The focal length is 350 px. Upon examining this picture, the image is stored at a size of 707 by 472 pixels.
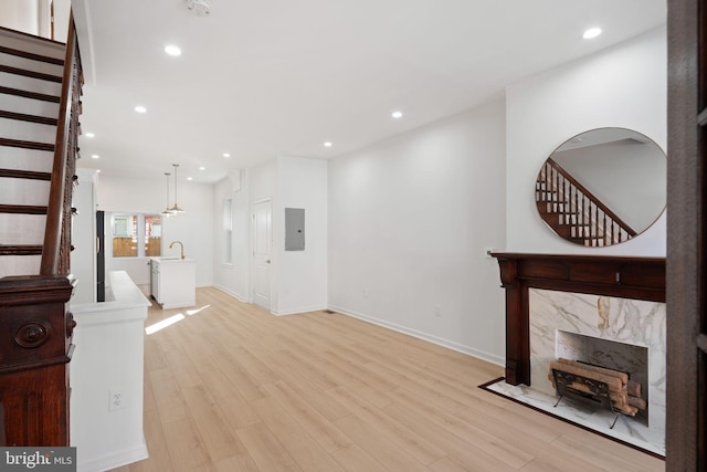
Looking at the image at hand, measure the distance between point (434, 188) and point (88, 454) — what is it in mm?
4036

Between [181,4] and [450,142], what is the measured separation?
308cm

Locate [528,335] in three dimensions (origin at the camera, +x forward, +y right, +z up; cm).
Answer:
(316, 159, -90)

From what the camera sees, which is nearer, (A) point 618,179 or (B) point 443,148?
(A) point 618,179

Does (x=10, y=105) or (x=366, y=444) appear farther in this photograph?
(x=10, y=105)

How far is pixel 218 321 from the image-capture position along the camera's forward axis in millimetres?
5715

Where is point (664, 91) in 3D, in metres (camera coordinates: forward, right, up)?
(2.48, 2.22, 1.03)

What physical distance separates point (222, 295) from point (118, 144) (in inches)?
154

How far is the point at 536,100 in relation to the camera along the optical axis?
10.4ft

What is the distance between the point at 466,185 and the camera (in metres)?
4.07

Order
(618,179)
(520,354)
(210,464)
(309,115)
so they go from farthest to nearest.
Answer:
(309,115)
(520,354)
(618,179)
(210,464)

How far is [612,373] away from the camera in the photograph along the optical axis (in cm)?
260

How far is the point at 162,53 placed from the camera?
286 cm

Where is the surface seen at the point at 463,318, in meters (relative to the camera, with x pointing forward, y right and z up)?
(4.07, 1.29, -0.97)

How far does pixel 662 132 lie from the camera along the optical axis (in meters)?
2.44

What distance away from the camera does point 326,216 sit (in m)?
6.67

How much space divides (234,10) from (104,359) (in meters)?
2.38

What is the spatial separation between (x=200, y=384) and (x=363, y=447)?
181 centimetres

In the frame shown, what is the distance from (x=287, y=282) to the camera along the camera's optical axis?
6.20 m

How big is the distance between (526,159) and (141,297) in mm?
3400

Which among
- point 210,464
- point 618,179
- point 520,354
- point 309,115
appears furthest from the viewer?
point 309,115

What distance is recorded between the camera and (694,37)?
53 centimetres

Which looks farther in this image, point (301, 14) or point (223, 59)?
point (223, 59)
